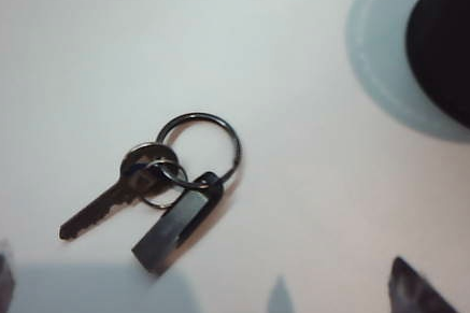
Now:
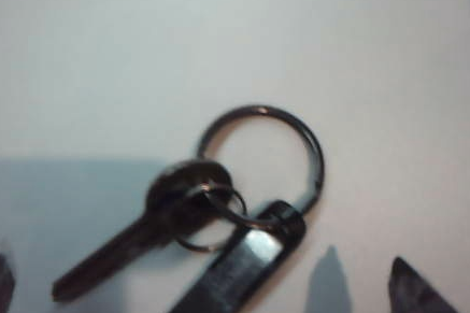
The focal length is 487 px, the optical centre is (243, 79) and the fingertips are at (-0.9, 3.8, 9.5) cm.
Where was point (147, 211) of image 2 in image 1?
[121, 177]
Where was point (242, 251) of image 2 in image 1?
[183, 204]
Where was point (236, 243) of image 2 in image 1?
[179, 200]
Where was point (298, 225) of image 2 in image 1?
[219, 186]
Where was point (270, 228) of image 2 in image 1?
[200, 188]
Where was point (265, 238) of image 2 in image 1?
[197, 195]
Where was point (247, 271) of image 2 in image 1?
[186, 216]
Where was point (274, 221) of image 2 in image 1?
[204, 183]
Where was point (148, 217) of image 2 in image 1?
[122, 181]
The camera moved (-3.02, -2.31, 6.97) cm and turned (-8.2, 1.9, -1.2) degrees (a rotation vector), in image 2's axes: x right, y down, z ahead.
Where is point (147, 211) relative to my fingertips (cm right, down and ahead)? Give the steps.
In image 1: (121, 177)
Lens distortion: small
Without the rotation = (121, 177) rotated by (8.2, -1.9, 1.2) degrees = (105, 104)
Shift in y = 104 - 211 = -107 px
Pixels from centre = 104 - 79 = 25 px
Depth = (focal length * move down - pixels from centre * move ahead) / shift = (487 * (-2.31) - 25 * 6.97) / (-107) = (-1124.97 - 174.25) / (-107) = -1299.22 / (-107) = 12.1 cm
Right of the camera = (x - centre x) * depth / focal length = (147 - 243) * 12.1 / 487 = -2.4 cm
Down from the camera = (y - centre y) * depth / focal length = (211 - 79) * 12.1 / 487 = 3.3 cm
From the fingertips = (right, down, depth) - fingertips = (-2.4, 3.3, 12.1) - (-0.9, 3.8, 9.5) = (-1.5, -0.5, 2.6) cm
Between the fingers? no
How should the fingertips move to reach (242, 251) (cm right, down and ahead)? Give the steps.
In image 1: (183, 204)
Lens distortion: small
Without the rotation = (183, 204) rotated by (8.2, -1.9, 1.2) degrees = (166, 131)
Shift in y = 131 - 251 = -120 px
Pixels from centre = 131 - 79 = 52 px
Depth = (focal length * move down - pixels from centre * move ahead) / shift = (487 * (-2.31) - 52 * 6.97) / (-120) = (-1124.97 - 362.44) / (-120) = -1487.41 / (-120) = 12.4 cm
Right of the camera = (x - centre x) * depth / focal length = (242 - 243) * 12.4 / 487 = 0.0 cm
Down from the camera = (y - centre y) * depth / focal length = (251 - 79) * 12.4 / 487 = 4.4 cm
From the fingertips = (right, down, depth) - fingertips = (0.0, 4.4, 12.4) - (-0.9, 3.8, 9.5) = (0.9, 0.6, 2.9) cm
Between the fingers? no
